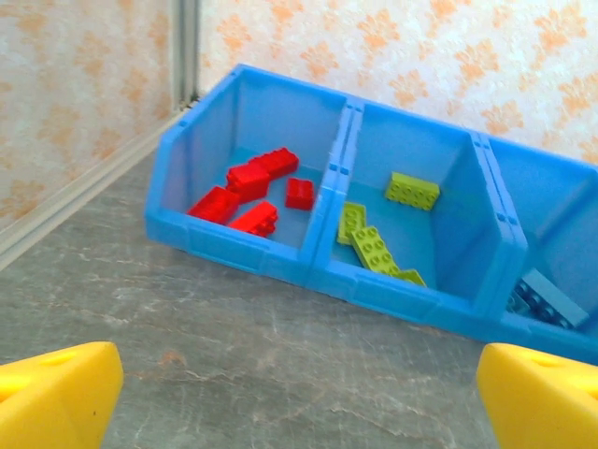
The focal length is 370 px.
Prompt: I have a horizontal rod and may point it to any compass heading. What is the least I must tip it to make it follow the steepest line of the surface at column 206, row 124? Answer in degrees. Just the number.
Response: 88

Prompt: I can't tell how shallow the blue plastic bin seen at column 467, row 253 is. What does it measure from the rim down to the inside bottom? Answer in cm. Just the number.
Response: 10.9

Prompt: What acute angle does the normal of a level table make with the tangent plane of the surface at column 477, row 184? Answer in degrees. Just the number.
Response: 2

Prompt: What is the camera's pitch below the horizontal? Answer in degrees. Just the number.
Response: 42

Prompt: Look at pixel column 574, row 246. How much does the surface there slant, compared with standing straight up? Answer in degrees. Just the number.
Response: 0

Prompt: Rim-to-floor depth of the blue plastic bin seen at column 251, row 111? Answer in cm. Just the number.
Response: 10.9

